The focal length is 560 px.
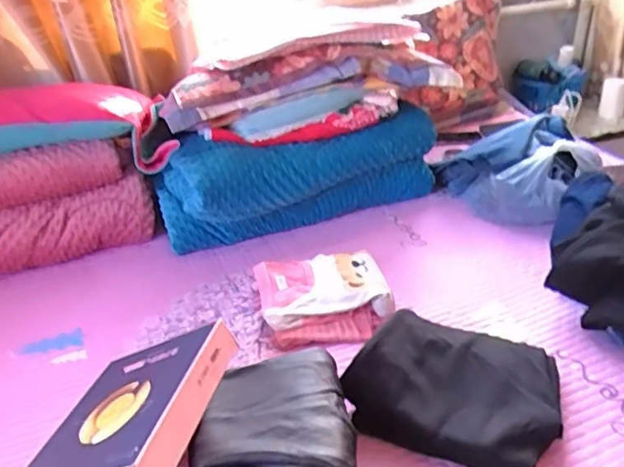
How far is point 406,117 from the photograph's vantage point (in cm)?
131.1

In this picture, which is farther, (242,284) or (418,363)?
(242,284)

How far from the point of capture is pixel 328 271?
107.1 centimetres

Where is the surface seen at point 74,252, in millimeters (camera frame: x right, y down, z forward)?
(-528, 43, 1247)

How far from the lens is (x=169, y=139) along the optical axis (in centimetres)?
128.2

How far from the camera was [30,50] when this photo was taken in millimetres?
1358

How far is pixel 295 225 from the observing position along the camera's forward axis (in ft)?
4.304

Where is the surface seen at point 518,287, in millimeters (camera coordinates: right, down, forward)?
(391, 103, 1075)

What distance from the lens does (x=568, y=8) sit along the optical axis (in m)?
1.985

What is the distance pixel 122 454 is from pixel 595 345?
0.717 metres

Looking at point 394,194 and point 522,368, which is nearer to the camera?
point 522,368

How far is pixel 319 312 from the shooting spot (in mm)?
1014

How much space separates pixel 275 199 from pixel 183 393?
2.025 feet

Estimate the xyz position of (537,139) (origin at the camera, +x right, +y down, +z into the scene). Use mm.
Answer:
(496, -207, 1257)

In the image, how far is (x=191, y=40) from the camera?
150.7 cm

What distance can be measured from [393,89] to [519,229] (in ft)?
1.391

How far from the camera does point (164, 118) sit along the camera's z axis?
1212 millimetres

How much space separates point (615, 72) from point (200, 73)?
1545mm

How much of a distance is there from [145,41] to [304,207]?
0.641 metres

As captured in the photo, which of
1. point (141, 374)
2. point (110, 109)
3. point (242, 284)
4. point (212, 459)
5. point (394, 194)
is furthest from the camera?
point (394, 194)

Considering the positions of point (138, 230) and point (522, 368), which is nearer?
point (522, 368)

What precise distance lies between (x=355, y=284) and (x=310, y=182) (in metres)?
0.308

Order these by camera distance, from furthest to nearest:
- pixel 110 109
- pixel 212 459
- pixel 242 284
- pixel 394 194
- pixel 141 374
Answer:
pixel 394 194 > pixel 110 109 > pixel 242 284 > pixel 141 374 > pixel 212 459
